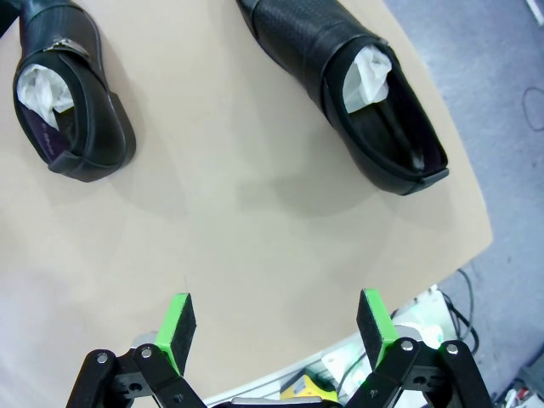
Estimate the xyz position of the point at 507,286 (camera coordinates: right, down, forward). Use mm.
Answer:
(1276, 415, 1291)

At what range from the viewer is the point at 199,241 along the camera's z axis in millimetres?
318

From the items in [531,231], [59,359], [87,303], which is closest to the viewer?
[87,303]

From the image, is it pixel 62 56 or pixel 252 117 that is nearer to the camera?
pixel 62 56

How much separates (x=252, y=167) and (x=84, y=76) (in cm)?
18.3

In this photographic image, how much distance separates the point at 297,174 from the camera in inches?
11.89

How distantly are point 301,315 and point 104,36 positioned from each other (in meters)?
0.387

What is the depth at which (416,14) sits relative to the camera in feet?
3.397

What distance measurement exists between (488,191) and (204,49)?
141.6cm

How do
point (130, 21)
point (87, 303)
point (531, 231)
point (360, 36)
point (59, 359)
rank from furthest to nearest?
point (531, 231), point (59, 359), point (87, 303), point (130, 21), point (360, 36)

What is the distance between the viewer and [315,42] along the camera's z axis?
19.8 cm

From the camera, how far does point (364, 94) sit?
21.7cm

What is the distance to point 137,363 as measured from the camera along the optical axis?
0.082 m

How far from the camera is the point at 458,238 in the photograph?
0.318 meters

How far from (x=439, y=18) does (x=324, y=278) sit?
53.23 inches

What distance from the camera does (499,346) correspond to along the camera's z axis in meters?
1.378

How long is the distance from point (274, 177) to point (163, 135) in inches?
4.72

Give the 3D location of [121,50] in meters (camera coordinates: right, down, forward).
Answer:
(-0.161, -0.170, 0.270)

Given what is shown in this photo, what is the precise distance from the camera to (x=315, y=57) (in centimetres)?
19.9

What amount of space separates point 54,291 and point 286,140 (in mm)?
361

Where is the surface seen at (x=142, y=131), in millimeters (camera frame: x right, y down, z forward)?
(-133, -81, 292)

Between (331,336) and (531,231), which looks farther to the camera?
(531,231)

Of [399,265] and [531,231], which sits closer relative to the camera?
[399,265]
